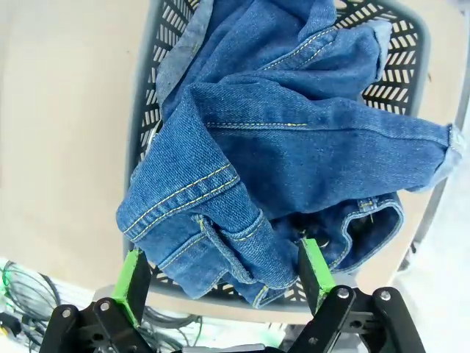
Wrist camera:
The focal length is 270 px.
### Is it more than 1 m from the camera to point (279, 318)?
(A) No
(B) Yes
A

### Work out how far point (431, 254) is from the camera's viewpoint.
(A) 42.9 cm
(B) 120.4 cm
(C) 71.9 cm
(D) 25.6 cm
B

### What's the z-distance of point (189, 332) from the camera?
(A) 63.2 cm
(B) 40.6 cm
A

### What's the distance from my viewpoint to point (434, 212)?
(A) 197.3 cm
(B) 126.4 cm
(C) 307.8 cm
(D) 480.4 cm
B

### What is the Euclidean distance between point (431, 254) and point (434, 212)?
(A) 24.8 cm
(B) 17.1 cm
A

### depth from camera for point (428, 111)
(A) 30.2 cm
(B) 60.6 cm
A

